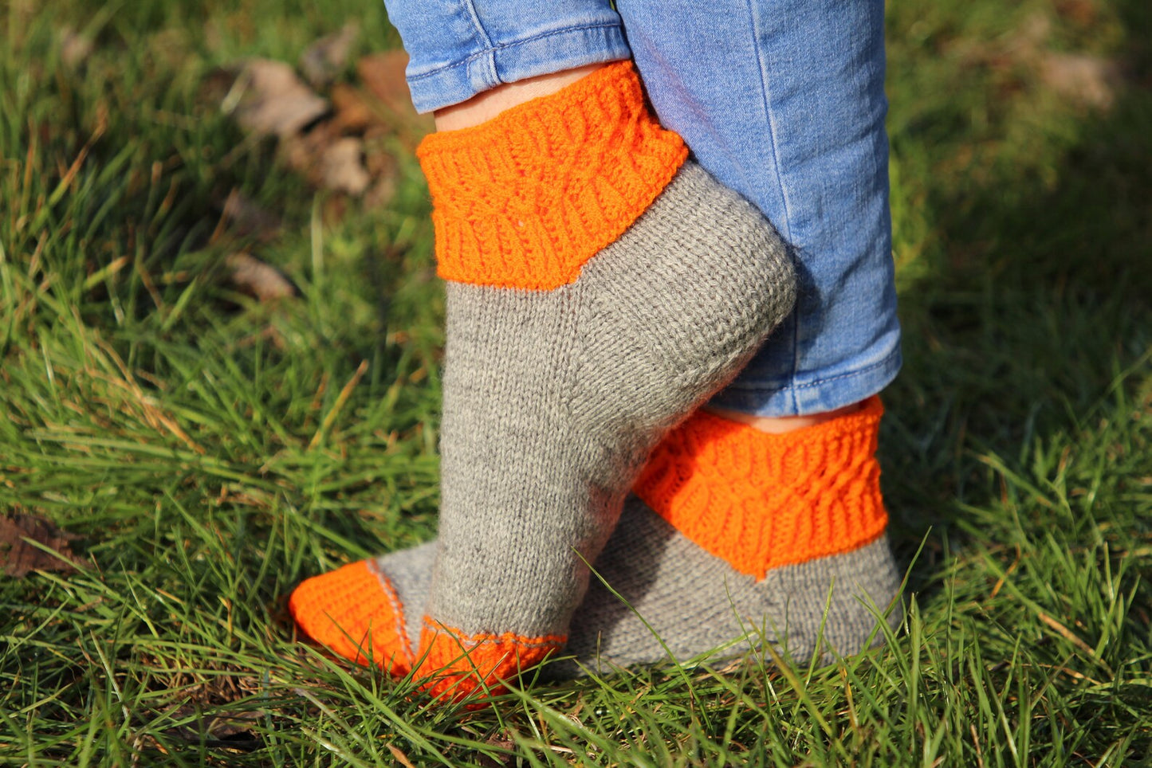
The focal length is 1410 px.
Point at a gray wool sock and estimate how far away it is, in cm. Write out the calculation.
Pixel: (556, 366)
Opposite edges: (432, 688), (639, 85)
Apparent span = √((639 − 432)² + (688 − 85)²) = 638 px
Real span ≈ 23.2 cm
Depth = focal length × real span / apparent span = 1410 × 23.2 / 638 = 51.3 cm
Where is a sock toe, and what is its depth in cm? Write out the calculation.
Pixel: (355, 615)
Opposite edges: (303, 581), (410, 653)
Apparent span = √((410 − 303)² + (653 − 581)²) = 129 px
Real span ≈ 5.4 cm
Depth = focal length × real span / apparent span = 1410 × 5.4 / 129 = 59.0 cm
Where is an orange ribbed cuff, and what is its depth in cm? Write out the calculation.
Pixel: (546, 181)
Opposite edges: (435, 248), (654, 119)
Apparent span = √((654 − 435)² + (248 − 119)²) = 254 px
Real span ≈ 9.0 cm
Depth = focal length × real span / apparent span = 1410 × 9.0 / 254 = 50.0 cm
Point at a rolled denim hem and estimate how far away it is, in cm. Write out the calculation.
Pixel: (517, 64)
Opposite edges: (413, 91), (623, 33)
Apparent span = √((623 − 413)² + (91 − 33)²) = 218 px
Real span ≈ 7.4 cm
Depth = focal length × real span / apparent span = 1410 × 7.4 / 218 = 47.9 cm
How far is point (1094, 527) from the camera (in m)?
0.621
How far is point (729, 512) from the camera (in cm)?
58.0
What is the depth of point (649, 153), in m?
0.505
